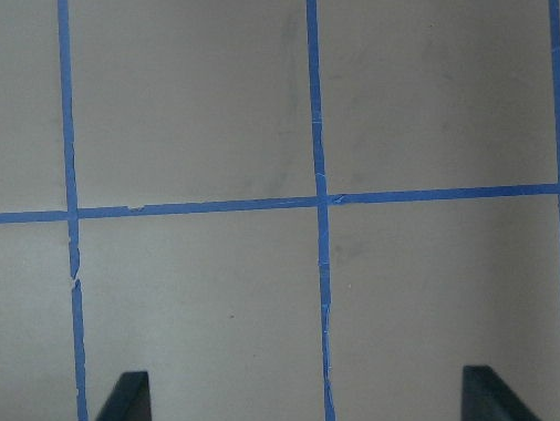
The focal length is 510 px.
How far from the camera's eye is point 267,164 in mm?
501

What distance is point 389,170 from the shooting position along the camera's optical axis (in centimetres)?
50.5

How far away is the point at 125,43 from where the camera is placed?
0.490 m

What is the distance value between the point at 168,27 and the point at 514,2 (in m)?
0.336

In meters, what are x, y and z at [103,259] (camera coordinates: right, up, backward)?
(-0.173, -0.048, -0.500)

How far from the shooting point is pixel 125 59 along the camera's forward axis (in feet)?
1.610

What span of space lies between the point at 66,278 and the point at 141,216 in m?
0.095

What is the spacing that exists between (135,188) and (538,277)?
0.405m

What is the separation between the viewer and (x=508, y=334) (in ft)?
1.698

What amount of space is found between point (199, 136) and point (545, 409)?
43.5 cm

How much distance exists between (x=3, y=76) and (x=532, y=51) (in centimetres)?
51.5

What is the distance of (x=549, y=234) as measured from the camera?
20.20 inches

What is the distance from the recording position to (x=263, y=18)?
493 millimetres

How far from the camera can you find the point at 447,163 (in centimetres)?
50.7

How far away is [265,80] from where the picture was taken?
0.497 metres

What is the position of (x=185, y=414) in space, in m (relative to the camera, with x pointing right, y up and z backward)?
(-0.094, -0.202, -0.511)

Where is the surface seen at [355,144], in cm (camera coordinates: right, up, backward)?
(7.4, 6.4, -50.3)

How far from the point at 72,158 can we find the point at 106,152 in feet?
0.112
